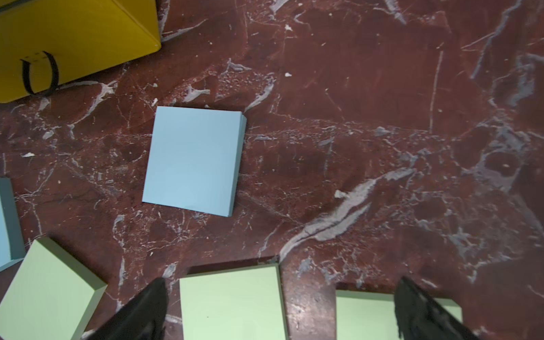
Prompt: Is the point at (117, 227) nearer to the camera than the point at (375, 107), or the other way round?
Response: I'd say the point at (375, 107).

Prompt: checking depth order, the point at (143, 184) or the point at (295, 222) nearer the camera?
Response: It looks like the point at (295, 222) is nearer.

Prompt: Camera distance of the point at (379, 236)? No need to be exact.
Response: It's 7 inches away.

